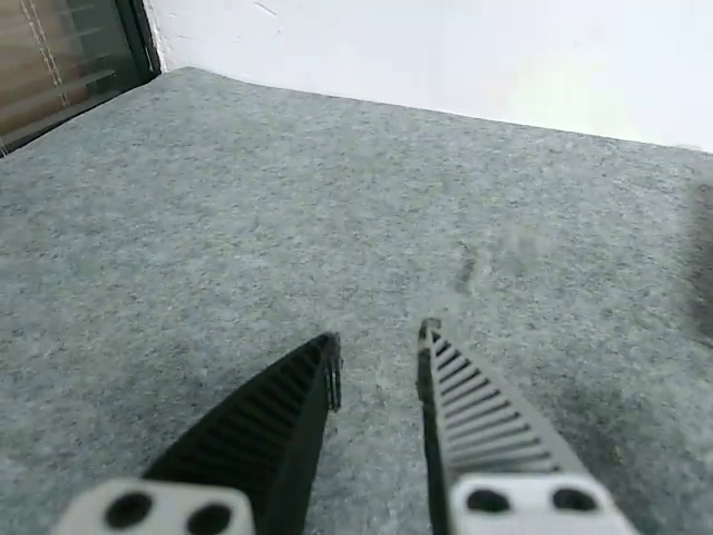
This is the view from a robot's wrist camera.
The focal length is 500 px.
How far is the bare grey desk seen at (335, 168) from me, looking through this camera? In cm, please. ~38.6 centimetres
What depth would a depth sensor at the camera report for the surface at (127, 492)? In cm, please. ~7.5 centimetres
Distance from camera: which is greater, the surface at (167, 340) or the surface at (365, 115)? the surface at (365, 115)
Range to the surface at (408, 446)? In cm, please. ~21.2 centimetres
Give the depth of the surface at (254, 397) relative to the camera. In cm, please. ~10.5 centimetres
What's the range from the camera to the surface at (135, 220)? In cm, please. ~33.9 centimetres
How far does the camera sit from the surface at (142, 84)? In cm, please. ~53.6 centimetres
